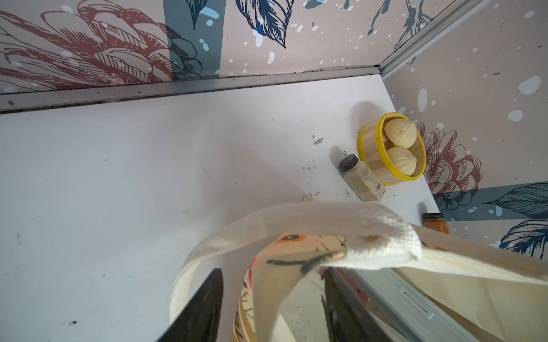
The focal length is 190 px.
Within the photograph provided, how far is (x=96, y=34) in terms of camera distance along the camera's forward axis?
0.822 feet

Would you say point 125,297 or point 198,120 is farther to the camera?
point 198,120

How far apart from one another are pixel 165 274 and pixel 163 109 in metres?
0.241

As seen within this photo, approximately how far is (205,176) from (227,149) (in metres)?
0.062

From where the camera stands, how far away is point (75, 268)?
0.780 feet

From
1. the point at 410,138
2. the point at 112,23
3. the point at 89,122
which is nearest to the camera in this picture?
the point at 112,23

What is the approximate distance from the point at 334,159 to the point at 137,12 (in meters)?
0.415

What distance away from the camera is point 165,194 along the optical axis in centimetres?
29.6

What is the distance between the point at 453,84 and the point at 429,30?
154 millimetres

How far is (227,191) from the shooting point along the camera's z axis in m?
0.335

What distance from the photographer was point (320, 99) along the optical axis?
482mm

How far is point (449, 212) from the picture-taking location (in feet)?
2.013

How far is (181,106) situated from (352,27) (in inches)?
15.99

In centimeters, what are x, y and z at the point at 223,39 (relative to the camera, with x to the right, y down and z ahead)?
(-8.6, -20.8, 33.4)

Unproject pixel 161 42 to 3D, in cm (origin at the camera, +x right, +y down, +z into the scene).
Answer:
(-17.0, -18.0, 29.4)

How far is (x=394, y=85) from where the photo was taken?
0.661 metres

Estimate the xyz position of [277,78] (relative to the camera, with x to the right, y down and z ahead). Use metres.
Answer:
(0.011, -0.199, 0.462)

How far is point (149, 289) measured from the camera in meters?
0.261

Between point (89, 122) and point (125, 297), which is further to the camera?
point (89, 122)

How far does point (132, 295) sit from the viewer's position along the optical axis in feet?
0.829

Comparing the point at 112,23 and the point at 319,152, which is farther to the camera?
the point at 319,152

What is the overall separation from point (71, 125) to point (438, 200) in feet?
3.011

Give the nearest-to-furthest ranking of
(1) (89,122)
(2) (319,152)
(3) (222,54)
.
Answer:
(1) (89,122) < (3) (222,54) < (2) (319,152)
